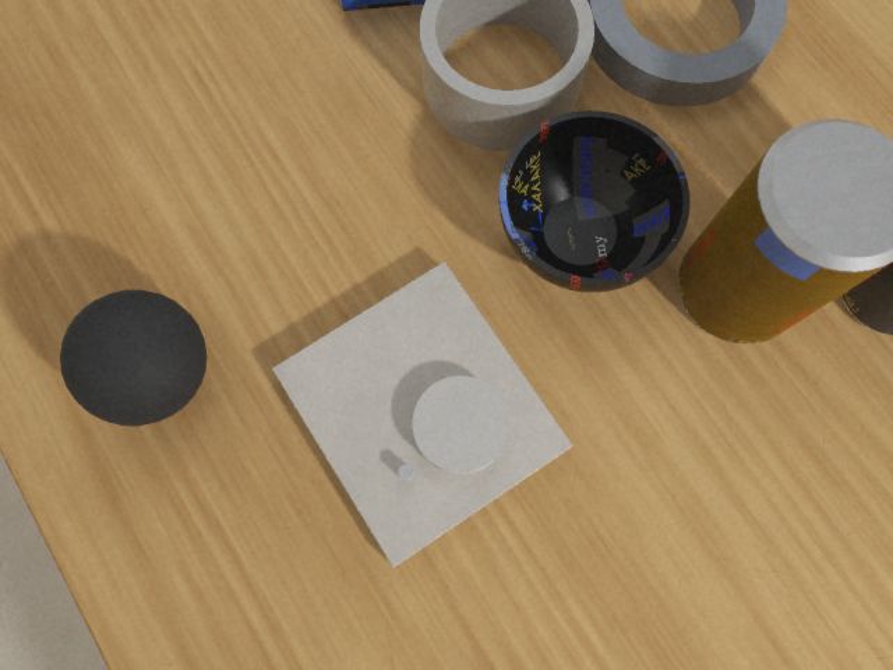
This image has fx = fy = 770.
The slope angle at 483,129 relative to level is 90°.
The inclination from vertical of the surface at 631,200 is 43°.
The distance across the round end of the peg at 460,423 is 4.7 cm.
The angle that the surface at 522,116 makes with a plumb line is 0°.
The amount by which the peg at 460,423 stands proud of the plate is 1.1 cm.
